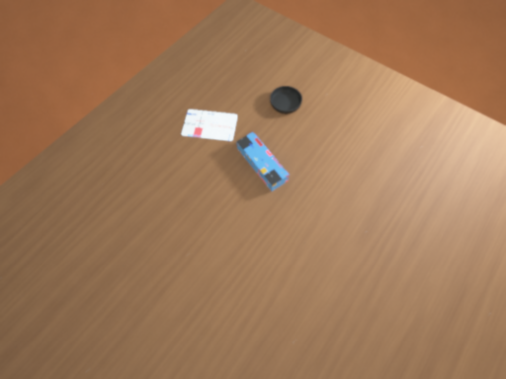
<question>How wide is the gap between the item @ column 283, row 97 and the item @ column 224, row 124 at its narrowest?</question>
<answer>6.0 centimeters.</answer>
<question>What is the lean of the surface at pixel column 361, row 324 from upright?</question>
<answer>90°.</answer>
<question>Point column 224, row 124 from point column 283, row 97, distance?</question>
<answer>11.4 centimeters.</answer>
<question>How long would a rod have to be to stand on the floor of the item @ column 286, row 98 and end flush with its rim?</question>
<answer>1.2 centimeters.</answer>
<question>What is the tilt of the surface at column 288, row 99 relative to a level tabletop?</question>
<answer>0°.</answer>
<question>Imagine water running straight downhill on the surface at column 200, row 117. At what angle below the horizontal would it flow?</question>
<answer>0°.</answer>
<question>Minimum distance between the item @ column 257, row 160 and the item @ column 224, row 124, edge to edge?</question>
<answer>1.8 centimeters.</answer>
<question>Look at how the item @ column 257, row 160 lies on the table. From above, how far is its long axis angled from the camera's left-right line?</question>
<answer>55°.</answer>
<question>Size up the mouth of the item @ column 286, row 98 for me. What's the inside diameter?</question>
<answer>5.2 centimeters.</answer>
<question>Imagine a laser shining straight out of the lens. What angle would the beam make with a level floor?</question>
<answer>65°.</answer>
